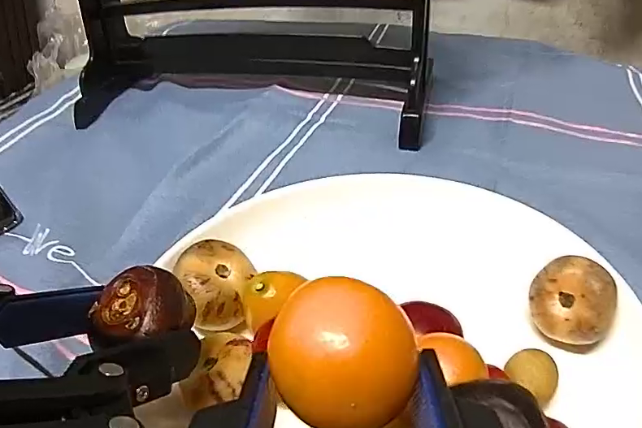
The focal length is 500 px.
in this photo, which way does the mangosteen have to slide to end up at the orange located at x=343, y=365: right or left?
Right.
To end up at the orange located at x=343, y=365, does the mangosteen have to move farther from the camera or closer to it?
Closer.
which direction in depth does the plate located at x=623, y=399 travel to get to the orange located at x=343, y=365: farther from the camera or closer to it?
Closer.
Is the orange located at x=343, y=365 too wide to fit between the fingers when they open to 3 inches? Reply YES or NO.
NO.
